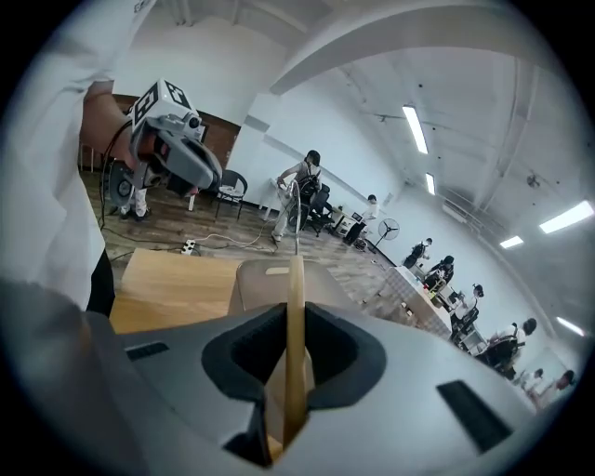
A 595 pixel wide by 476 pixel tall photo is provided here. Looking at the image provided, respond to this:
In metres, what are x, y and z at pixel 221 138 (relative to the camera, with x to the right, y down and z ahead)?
(-1.255, -1.632, 1.873)

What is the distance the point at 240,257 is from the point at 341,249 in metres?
2.50

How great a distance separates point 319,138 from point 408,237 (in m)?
4.26

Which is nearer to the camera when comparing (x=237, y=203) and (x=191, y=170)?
(x=191, y=170)

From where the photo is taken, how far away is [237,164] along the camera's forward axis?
2.16 metres

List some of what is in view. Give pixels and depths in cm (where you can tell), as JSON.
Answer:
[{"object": "hanger", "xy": [295, 325]}, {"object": "container", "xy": [265, 284], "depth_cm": 26.2}]

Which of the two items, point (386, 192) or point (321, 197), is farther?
point (386, 192)

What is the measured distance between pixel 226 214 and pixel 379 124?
148.99 inches

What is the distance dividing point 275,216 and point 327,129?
83.22 inches

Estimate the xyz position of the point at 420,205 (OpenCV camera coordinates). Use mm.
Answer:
(4243, -1058, 3869)

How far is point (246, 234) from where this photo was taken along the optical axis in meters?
2.04

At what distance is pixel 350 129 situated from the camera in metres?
2.49

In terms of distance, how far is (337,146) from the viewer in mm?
2650

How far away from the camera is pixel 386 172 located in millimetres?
3659

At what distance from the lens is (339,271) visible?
2.47m

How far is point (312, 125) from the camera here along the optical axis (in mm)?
2208

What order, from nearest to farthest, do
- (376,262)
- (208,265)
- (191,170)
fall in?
(191,170) < (208,265) < (376,262)

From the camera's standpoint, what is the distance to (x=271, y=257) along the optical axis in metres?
1.92
